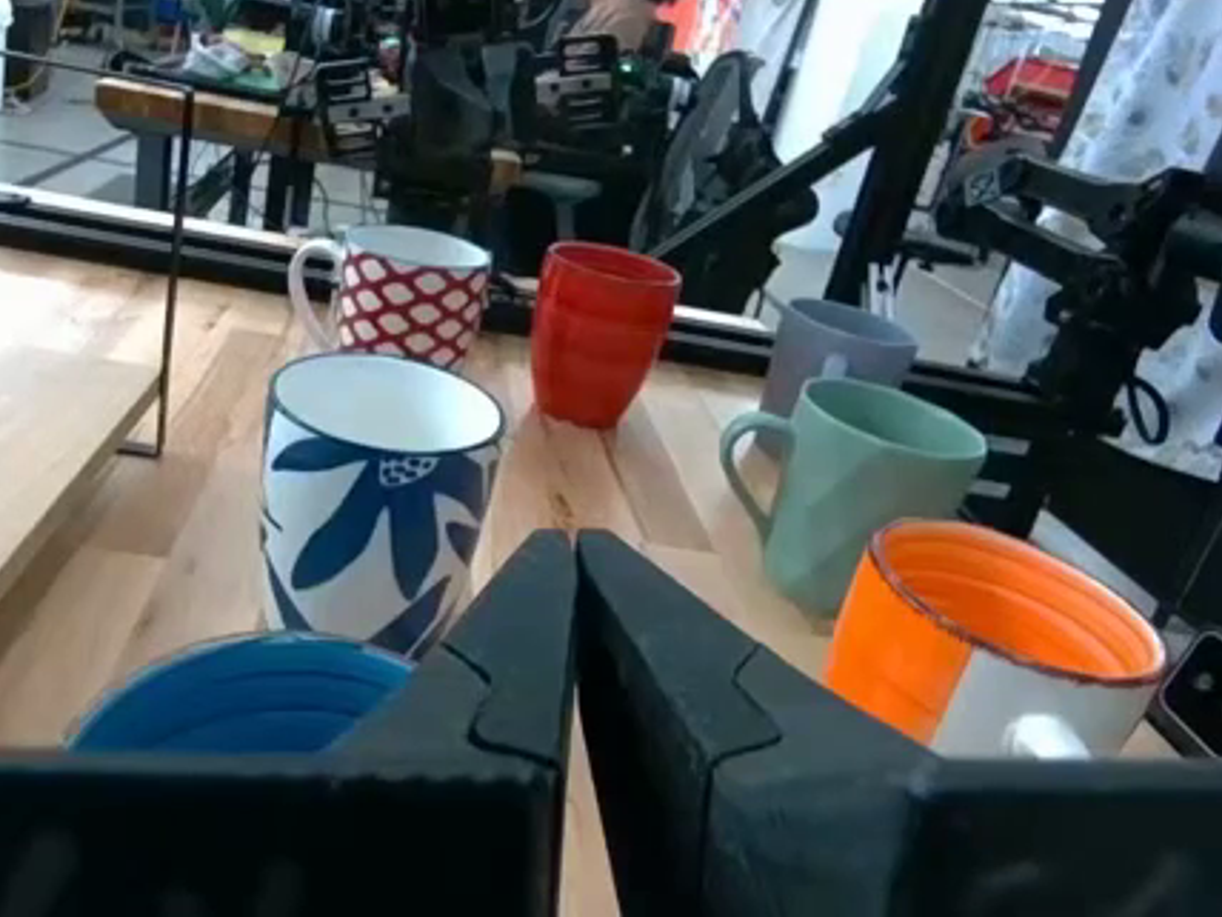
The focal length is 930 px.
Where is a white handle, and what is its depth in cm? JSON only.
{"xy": [1040, 735], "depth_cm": 25.3}
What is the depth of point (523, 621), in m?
0.080
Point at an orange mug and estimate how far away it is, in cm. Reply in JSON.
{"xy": [995, 655], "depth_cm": 25.7}
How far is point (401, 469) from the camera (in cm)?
29.4
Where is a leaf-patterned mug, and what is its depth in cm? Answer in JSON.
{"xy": [418, 478], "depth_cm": 29.7}
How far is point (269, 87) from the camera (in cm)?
192.2
